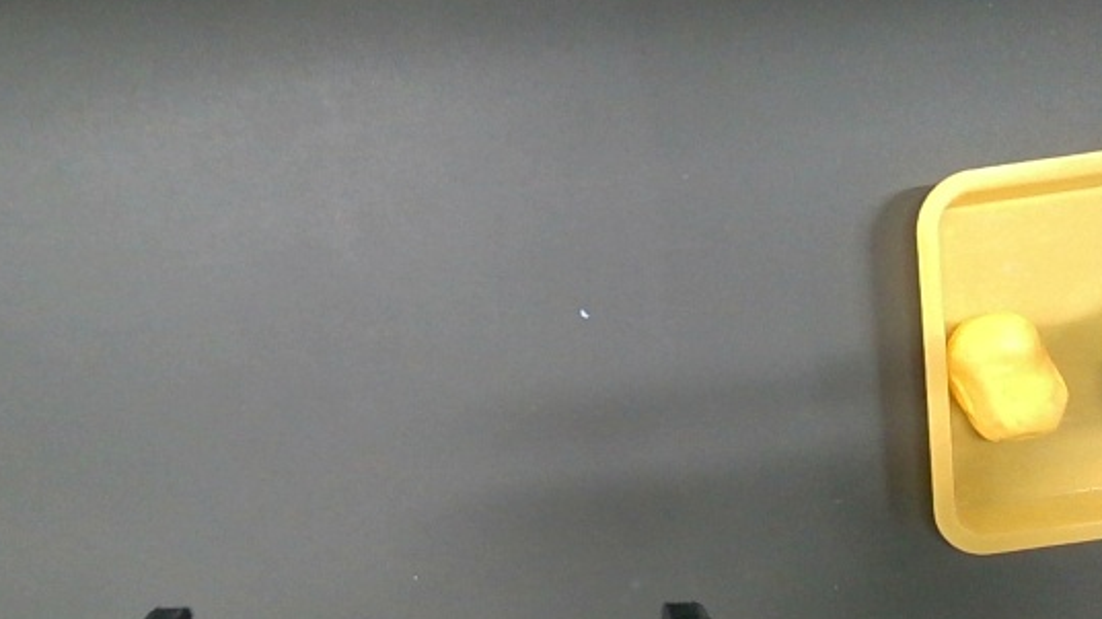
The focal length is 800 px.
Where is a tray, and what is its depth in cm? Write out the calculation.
Position in the image: (1031, 239)
Edge pixels: (1024, 163), (1024, 548)
Apparent size = 548 - 163 = 385 px
Actual size ≈ 26.4 cm
Depth = focal length × actual size / apparent size = 800 × 26.4 / 385 = 54.9 cm
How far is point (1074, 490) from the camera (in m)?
0.571
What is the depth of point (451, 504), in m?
0.578
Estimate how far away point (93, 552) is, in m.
0.584
